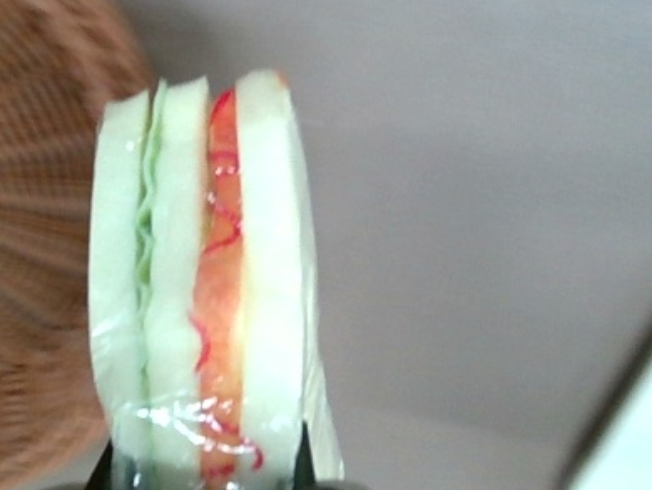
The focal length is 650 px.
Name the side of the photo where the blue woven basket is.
The woven basket is brown, not blue, and it is on the left side.

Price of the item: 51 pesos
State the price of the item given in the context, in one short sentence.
The item costs 51 pesos.

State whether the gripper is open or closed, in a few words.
Closed around an object

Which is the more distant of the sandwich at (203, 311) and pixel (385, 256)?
Pixel (385, 256) sits farther back.

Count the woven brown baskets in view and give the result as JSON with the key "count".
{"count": 1}

